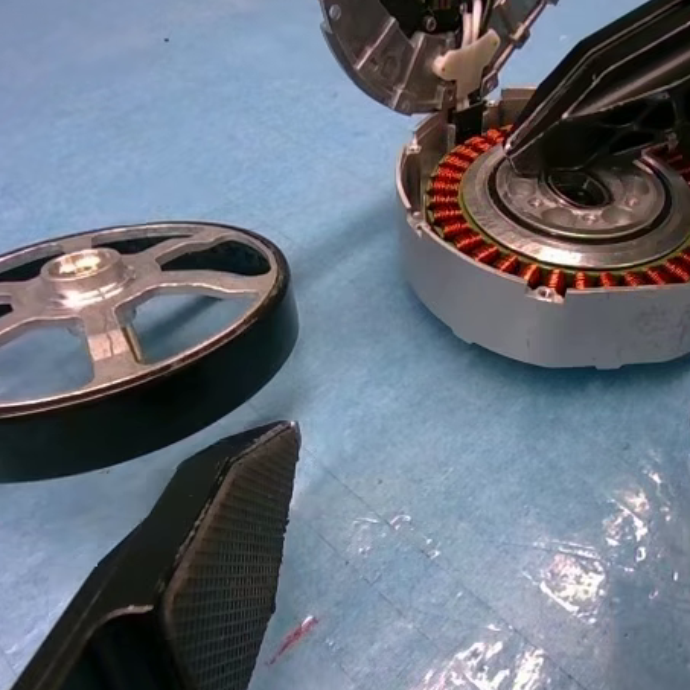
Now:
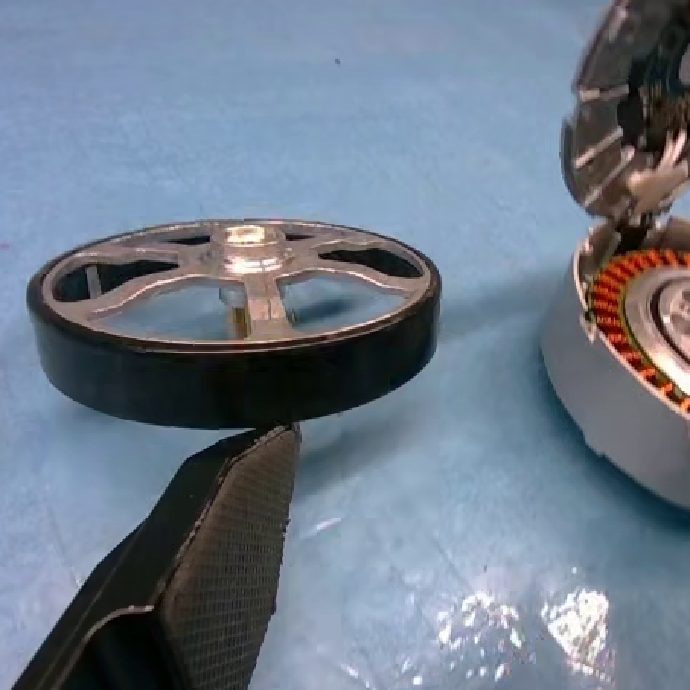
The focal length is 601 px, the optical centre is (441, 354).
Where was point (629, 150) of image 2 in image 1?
[419, 36]
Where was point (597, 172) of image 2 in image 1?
[393, 70]
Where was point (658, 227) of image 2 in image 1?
[492, 103]
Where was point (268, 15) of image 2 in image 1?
[84, 15]
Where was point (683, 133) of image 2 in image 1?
[476, 1]
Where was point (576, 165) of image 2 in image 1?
[358, 69]
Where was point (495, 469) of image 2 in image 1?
[380, 387]
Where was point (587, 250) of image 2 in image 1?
[415, 153]
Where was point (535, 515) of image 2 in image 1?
[425, 418]
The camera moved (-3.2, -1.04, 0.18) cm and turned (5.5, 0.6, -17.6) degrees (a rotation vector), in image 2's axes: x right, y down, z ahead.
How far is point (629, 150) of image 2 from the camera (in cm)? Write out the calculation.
Same point in image 1: (419, 36)
Lens distortion: small
Without the rotation = (419, 36) rotated by (-5.5, -0.6, 17.6) degrees = (498, 113)
Shift in x = 498 - 629 = -131 px
Pixels from centre = 498 - 441 = 57 px
Depth = (focal length × move right - pixels from centre × move ahead) / shift = (601 × (-3.2) - 57 × 0.18) / (-131) = (-1923.2 - 10.26) / (-131) = -1933.46 / (-131) = 14.8 cm
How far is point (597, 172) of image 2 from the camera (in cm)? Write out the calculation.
Same point in image 1: (393, 70)
Lens distortion: small
Without the rotation = (393, 70) rotated by (-5.5, -0.6, 17.6) degrees = (465, 135)
Shift in x = 465 - 597 = -132 px
Pixels from centre = 465 - 441 = 24 px
Depth = (focal length × move right - pixels from centre × move ahead) / shift = (601 × (-3.2) - 24 × 0.18) / (-132) = (-1923.2 - 4.32) / (-132) = -1927.52 / (-132) = 14.6 cm
